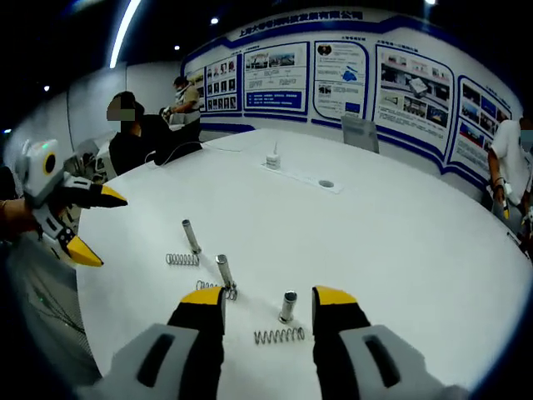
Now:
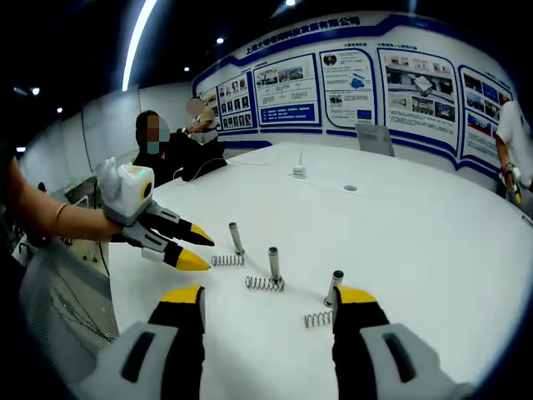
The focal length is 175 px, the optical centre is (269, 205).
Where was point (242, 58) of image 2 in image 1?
[235, 40]
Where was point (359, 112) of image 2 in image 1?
[347, 104]
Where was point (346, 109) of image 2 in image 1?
[334, 100]
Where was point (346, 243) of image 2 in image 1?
[312, 249]
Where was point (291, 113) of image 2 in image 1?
[277, 99]
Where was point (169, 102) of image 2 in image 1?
[156, 80]
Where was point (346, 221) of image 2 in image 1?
[316, 222]
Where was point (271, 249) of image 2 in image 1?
[219, 257]
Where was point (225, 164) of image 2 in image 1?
[199, 148]
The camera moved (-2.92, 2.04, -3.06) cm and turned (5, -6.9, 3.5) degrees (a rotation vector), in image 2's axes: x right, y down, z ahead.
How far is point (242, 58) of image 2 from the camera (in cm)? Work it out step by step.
Same point in image 1: (235, 40)
Lens distortion: too large to triangulate
Estimated depth ≈ 231.6 cm
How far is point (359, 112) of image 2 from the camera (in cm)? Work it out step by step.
Same point in image 1: (347, 104)
Lens distortion: too large to triangulate
Estimated depth ≈ 167.3 cm
